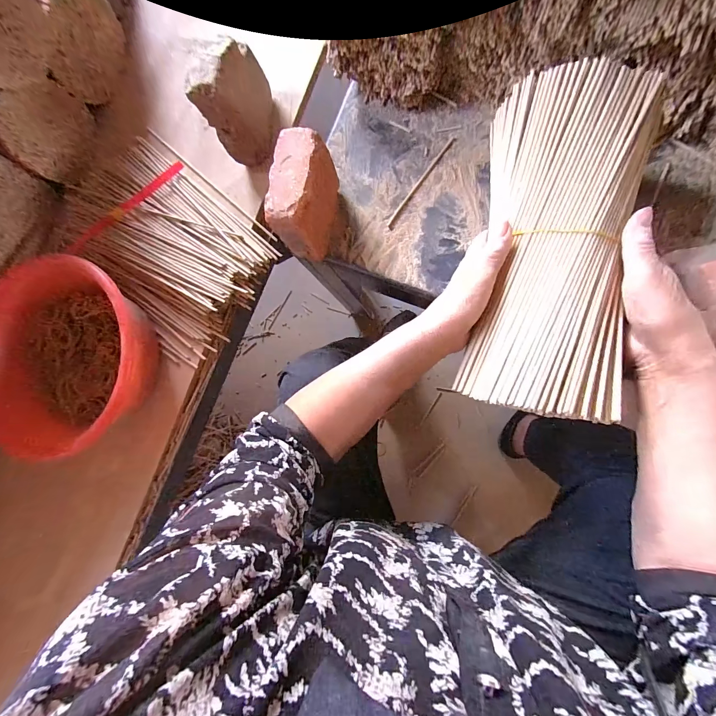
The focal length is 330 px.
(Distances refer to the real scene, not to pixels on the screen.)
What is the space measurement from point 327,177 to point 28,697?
1.576 feet

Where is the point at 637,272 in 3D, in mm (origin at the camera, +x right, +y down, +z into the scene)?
(238, -73, 277)

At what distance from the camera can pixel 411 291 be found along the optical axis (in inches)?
18.03

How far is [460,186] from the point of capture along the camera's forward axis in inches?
17.79

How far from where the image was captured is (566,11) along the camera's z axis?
0.351m

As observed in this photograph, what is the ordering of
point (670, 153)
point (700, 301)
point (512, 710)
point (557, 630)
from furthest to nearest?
point (670, 153) > point (700, 301) > point (557, 630) > point (512, 710)

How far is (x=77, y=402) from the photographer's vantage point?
465mm

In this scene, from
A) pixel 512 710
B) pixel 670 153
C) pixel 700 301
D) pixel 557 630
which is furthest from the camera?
pixel 670 153

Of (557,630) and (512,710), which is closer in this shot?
(512,710)

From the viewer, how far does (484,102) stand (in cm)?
45.4

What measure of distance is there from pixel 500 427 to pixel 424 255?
530 mm

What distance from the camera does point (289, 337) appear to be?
0.956 m

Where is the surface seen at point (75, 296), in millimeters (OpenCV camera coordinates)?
(-403, -88, 464)

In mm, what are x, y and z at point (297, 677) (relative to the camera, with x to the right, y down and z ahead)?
(-30, 157, 159)

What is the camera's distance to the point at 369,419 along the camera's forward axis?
0.375m

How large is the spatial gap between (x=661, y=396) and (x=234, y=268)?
0.497 metres

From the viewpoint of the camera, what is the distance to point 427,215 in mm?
455

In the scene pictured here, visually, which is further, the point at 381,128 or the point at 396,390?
the point at 381,128

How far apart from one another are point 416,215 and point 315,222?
0.144 metres

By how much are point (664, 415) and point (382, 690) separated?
1.010ft

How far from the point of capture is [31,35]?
43.4 cm

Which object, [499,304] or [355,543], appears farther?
[499,304]

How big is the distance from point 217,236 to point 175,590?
435 millimetres
